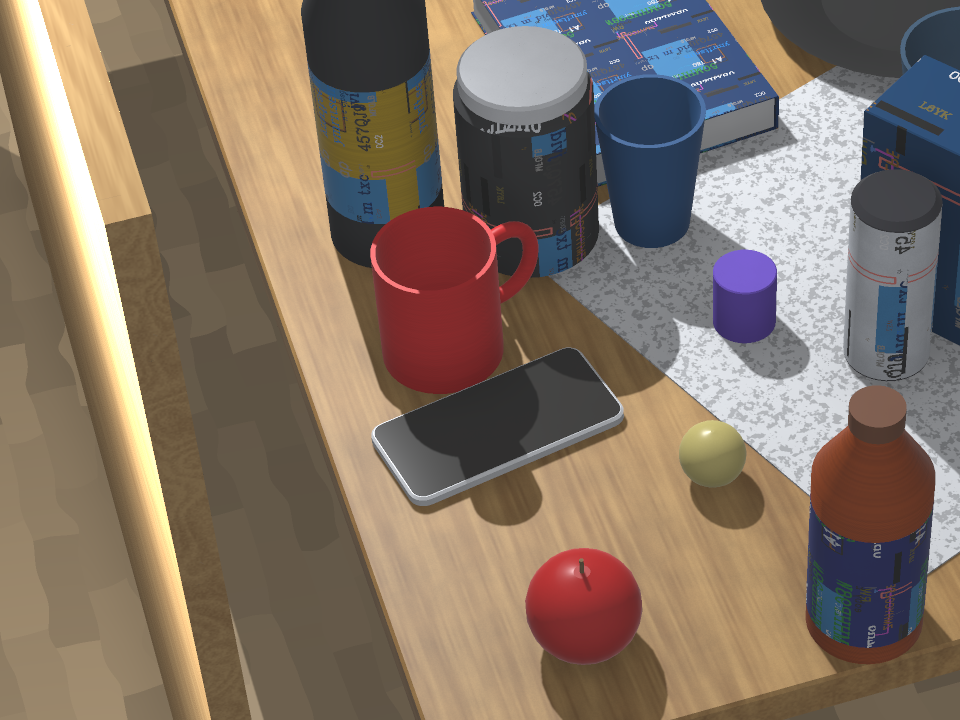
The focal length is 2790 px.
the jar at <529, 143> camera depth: 1.7 metres
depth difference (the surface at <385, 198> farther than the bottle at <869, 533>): 0.3 metres
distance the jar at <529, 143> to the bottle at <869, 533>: 0.4 metres
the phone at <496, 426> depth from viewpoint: 1.7 metres
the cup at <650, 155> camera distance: 1.7 metres
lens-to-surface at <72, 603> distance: 2.5 metres
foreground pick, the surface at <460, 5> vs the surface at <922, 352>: The surface at <922, 352>
